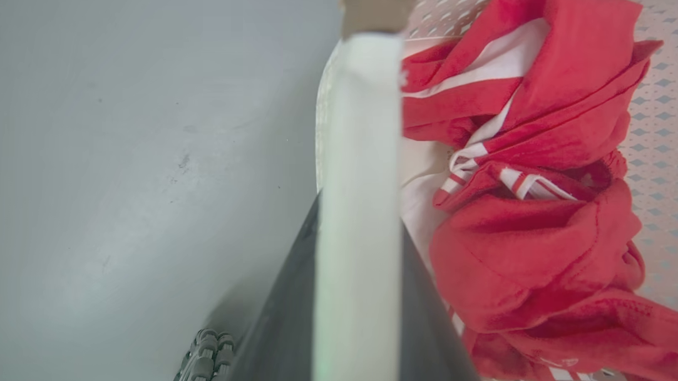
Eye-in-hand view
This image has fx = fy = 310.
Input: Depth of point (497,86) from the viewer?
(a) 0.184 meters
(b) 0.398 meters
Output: a
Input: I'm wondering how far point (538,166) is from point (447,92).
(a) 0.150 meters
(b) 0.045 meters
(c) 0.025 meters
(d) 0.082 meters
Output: d
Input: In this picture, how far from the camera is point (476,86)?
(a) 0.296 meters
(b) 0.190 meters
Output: b
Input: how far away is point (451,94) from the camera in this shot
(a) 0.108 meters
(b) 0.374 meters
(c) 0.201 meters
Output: c
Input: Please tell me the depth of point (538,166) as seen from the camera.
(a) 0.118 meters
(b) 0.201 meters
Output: b
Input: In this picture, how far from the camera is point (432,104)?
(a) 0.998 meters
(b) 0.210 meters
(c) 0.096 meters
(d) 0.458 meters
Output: b
